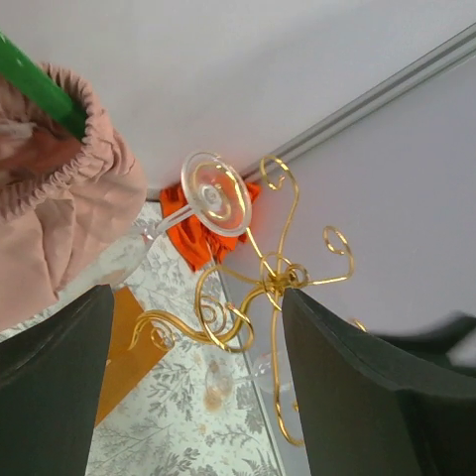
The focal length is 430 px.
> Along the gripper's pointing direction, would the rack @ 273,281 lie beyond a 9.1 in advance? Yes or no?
No
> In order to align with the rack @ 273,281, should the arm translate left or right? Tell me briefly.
Right.
